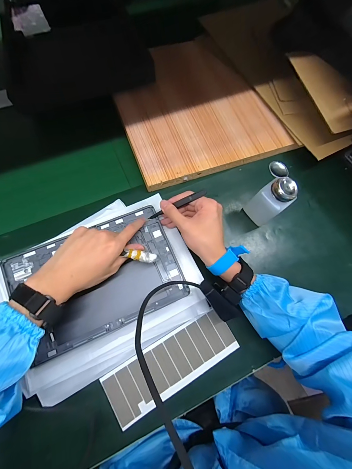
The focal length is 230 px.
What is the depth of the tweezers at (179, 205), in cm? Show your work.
Edge pixels: (148, 219), (205, 192)
Real size across the line of sight: about 10.3 cm
Size in pixels = sqrt((205 - 148)^2 + (219 - 192)^2) = 63 px
Depth = focal length * real size / size in pixels = 230 * 10.3 / 63 = 37.6 cm
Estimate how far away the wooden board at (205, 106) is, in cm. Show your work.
Edge pixels: (143, 181), (292, 136)
Real size across the line of sight: about 34.9 cm
Size in pixels = sqrt((292 - 143)^2 + (181 - 136)^2) = 156 px
Depth = focal length * real size / size in pixels = 230 * 34.9 / 156 = 51.5 cm
